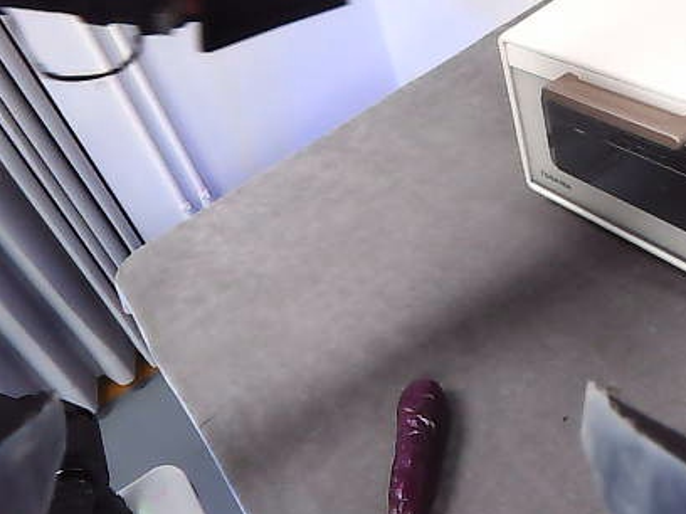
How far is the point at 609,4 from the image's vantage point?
652 millimetres

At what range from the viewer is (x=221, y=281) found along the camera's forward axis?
86.9cm

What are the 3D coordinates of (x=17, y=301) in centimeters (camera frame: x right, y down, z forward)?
(-71.1, 9.8, 165.5)

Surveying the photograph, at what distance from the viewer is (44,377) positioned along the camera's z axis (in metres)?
1.802

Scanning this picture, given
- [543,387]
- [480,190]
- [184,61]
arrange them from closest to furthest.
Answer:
[543,387] → [480,190] → [184,61]

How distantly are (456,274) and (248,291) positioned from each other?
0.235 metres

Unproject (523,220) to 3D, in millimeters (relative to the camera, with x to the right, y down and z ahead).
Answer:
(188, -38, 790)

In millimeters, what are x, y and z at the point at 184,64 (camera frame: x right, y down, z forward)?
(-316, -384, 1511)

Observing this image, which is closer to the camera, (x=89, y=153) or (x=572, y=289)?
(x=572, y=289)

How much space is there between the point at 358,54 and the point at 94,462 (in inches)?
49.49

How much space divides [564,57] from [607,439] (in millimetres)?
561

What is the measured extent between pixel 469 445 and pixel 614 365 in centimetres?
13.8

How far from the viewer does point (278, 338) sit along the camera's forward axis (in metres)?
0.774

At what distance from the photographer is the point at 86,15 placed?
1.297 ft

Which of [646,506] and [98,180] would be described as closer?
[646,506]

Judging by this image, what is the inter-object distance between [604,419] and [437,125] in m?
0.881

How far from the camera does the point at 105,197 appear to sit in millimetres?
1582

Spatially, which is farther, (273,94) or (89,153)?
(273,94)

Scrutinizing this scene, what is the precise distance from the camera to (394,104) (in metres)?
1.029

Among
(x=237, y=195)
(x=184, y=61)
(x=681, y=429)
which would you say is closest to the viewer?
(x=681, y=429)

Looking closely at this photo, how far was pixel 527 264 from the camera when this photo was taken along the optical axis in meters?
0.745

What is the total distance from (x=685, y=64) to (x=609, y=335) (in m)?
0.230

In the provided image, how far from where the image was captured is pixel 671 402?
0.592 metres
